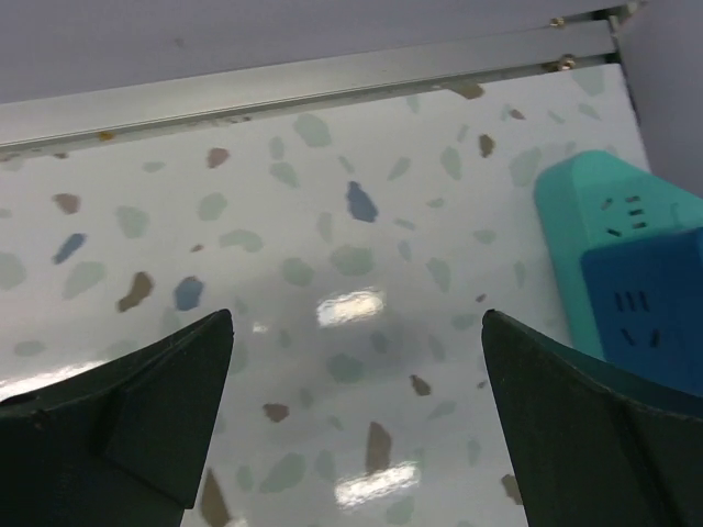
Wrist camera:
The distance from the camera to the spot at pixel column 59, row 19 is 189 mm.
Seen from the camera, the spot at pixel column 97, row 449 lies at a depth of 75 mm.
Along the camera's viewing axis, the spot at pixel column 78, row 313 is 182 mm out.
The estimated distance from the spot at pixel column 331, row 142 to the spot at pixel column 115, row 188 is 100 mm.
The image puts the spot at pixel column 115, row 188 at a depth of 190 mm.
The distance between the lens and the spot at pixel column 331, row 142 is 209 mm.
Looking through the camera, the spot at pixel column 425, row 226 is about 214 mm away.
